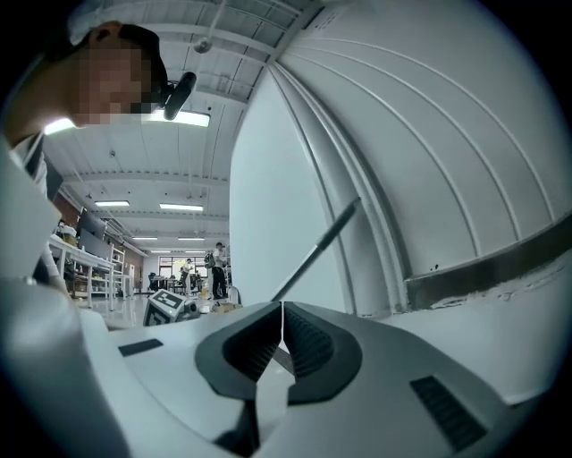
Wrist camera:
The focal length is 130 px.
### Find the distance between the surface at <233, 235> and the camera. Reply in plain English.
1.510m or so.

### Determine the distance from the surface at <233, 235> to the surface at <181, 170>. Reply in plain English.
It's about 2.657m.

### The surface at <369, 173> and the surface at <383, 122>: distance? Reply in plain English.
About 0.140m apart.

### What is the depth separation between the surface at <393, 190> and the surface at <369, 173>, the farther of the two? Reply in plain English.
My estimate is 0.041m.

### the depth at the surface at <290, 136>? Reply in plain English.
Roughly 0.538m from the viewpoint.

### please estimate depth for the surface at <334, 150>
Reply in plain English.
0.317m.

